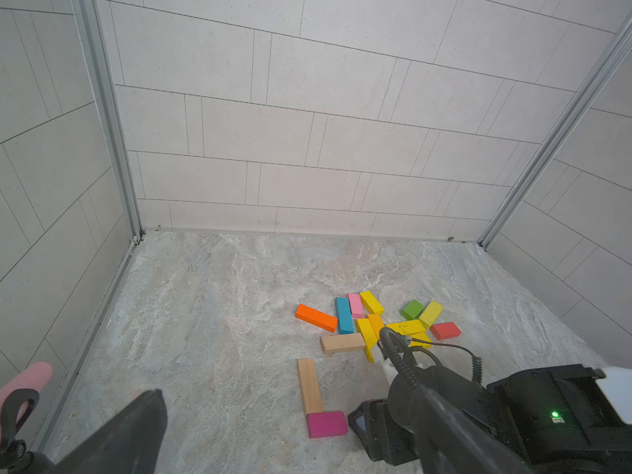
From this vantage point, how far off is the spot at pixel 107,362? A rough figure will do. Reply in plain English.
It's about 15 in away.
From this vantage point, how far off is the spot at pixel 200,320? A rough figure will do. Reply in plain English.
The depth is 19 in.
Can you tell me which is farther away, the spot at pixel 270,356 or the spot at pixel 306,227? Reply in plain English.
I think the spot at pixel 306,227.
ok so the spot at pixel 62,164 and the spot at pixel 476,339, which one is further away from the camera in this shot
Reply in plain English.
I'd go with the spot at pixel 476,339.
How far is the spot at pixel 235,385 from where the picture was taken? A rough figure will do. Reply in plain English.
The depth is 16 in.
